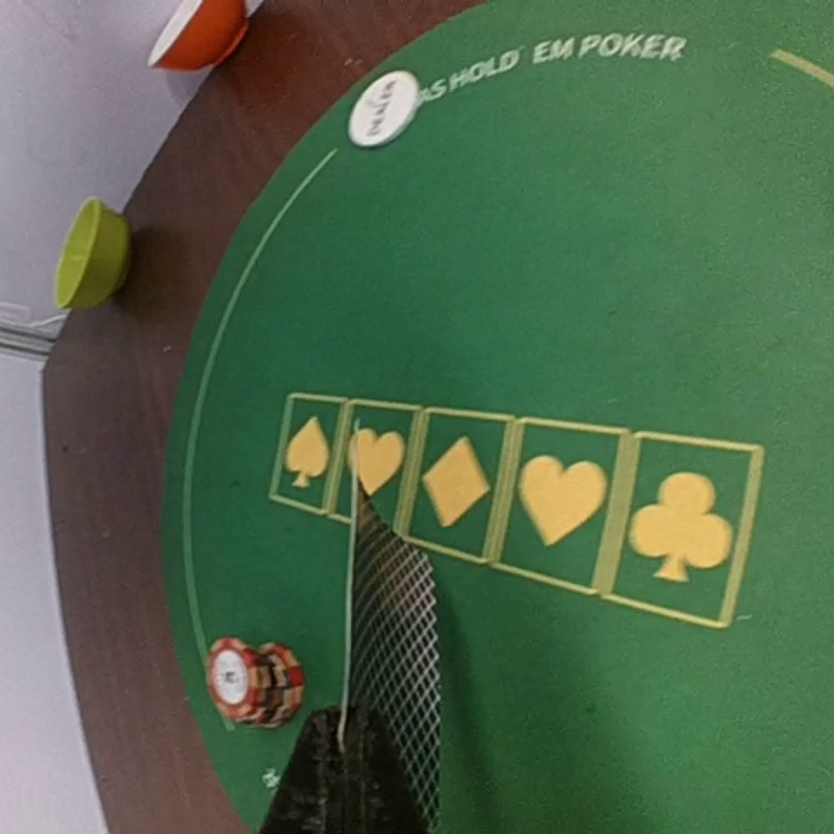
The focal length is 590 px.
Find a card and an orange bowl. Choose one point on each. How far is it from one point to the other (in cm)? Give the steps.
Card: at (459, 504), depth ~ 22.2 cm
Orange bowl: at (205, 30), depth ~ 40.4 cm
Difference across the image ~ 40.0 cm
Depth difference = 40.4 - 22.2 = 18.2 cm
Distance = sqrt(difference across the image**2 + depth difference**2) = sqrt(40.0**2 + 18.2**2) = 43.9 cm
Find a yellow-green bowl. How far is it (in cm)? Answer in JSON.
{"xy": [92, 268], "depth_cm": 48.0}
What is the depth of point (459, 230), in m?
0.240
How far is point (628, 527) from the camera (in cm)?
17.2
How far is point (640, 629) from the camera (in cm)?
16.3
